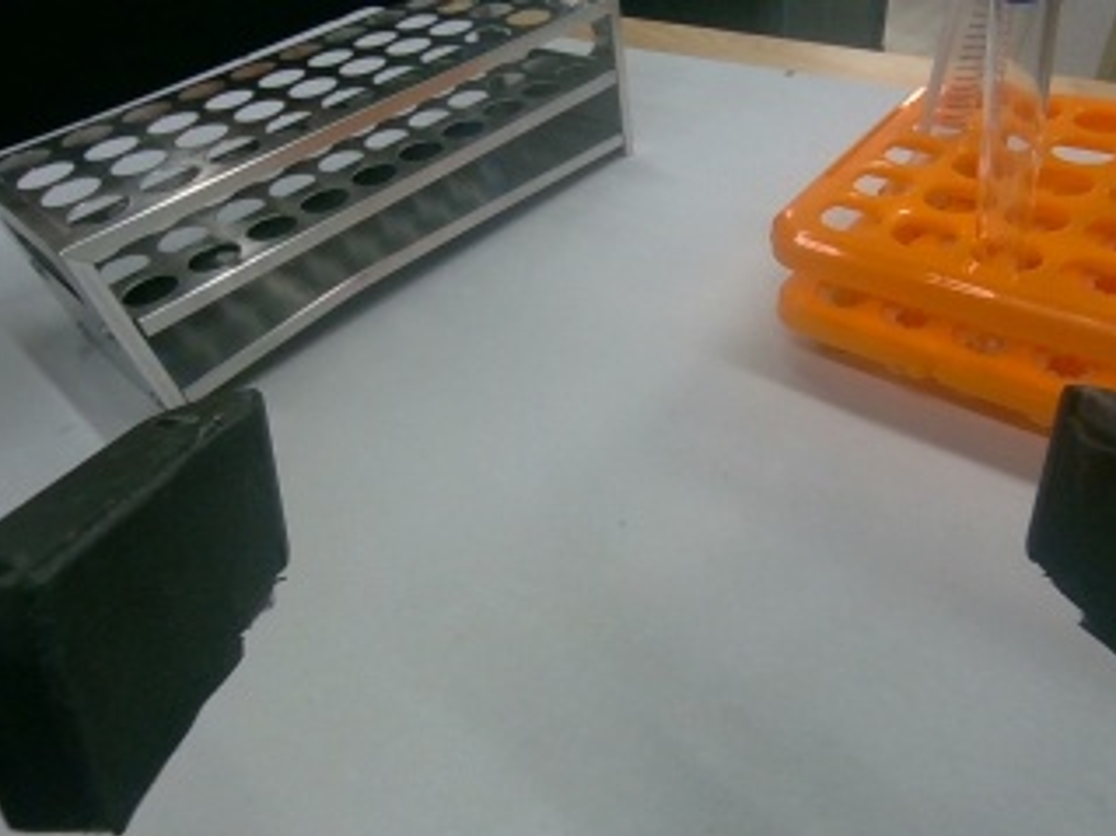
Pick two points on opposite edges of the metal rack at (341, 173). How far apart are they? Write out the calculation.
Real span ≈ 24.6 cm
Edge pixels: (56, 293), (621, 66)
Span in pixels = √((621 − 56)² + (293 − 66)²) = 609 px
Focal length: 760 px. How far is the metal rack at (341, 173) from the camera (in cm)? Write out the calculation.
Depth = focal length × real span / span in pixels = 760 × 24.6 / 609 = 30.7 cm
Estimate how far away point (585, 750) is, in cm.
17.0
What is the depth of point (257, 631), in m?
0.203
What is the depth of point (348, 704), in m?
0.185
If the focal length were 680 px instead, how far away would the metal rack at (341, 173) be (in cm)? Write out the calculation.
Depth = focal length × real span / span in pixels = 680 × 24.6 / 609 = 27.5 cm
